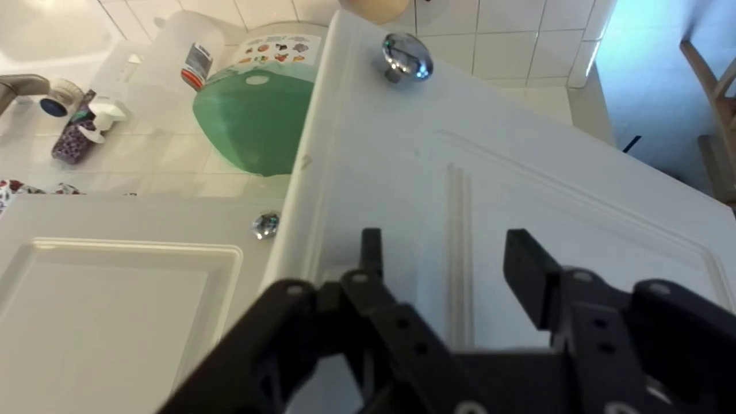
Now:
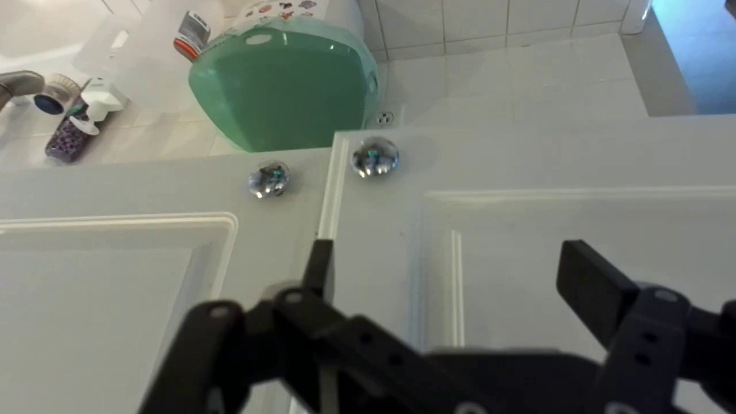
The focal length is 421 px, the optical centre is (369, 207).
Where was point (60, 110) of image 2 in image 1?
[64, 113]
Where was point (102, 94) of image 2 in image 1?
[108, 106]
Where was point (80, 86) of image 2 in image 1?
[84, 92]
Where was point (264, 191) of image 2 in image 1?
[264, 233]
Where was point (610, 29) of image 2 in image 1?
[558, 82]
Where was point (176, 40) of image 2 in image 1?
[183, 70]
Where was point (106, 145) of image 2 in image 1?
[108, 150]
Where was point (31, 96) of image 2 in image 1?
[36, 98]
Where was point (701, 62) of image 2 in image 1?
[658, 93]
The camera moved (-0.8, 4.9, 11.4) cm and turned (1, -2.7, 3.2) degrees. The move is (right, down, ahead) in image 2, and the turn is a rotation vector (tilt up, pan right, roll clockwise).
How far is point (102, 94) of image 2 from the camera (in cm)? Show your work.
In image 1: (108, 106)
Lens distortion: small
Corrected for the turn = (108, 106) rotated by (-1, 2.7, -3.2) degrees = (131, 130)
Disparity in y = 130 - 94 = 36 px
Pixels from centre = 130 - 207 = -77 px
Depth = (focal length × move down - pixels from centre × move ahead) / disparity = (421 × 4.9 - (-77) × 11.4) / 36 = (2062.9 - (-877.8)) / 36 = 2940.7 / 36 = 81.7 cm
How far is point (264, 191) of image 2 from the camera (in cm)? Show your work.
In image 1: (264, 233)
Lens distortion: small
Corrected for the turn = (264, 233) rotated by (-1, 2.7, -3.2) degrees = (287, 245)
Disparity in y = 245 - 191 = 54 px
Pixels from centre = 245 - 207 = 38 px
Depth = (focal length × move down - pixels from centre × move ahead) / disparity = (421 × 4.9 - 38 × 11.4) / 54 = (2062.9 - 433.2) / 54 = 1629.7 / 54 = 30.2 cm
